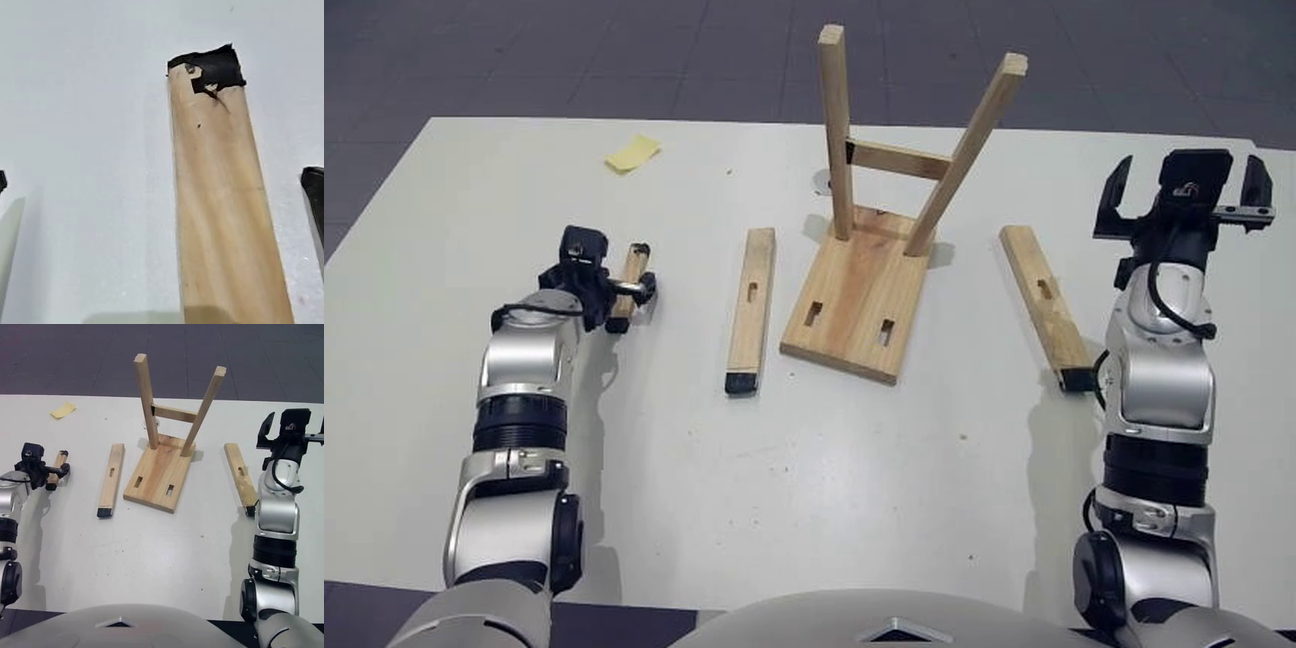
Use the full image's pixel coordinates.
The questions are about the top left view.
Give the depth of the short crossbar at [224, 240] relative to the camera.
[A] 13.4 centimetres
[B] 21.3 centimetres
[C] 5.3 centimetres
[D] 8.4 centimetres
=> D
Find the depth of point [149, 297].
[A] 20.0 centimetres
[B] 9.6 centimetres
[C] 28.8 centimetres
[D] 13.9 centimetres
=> B
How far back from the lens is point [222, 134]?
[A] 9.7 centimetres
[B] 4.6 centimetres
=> A
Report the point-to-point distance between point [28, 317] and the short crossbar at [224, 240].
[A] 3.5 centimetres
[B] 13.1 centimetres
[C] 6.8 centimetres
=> C
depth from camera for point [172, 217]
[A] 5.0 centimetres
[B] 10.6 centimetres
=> B
